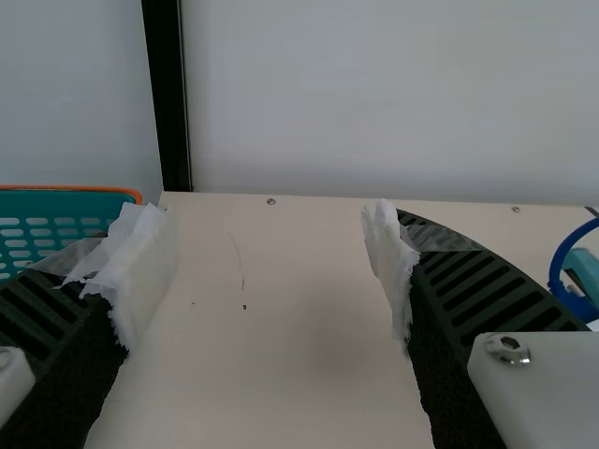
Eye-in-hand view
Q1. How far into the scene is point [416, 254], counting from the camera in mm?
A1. 98 millimeters.

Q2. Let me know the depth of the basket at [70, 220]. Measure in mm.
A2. 500 millimeters.

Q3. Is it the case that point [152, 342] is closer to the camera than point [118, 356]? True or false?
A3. False.

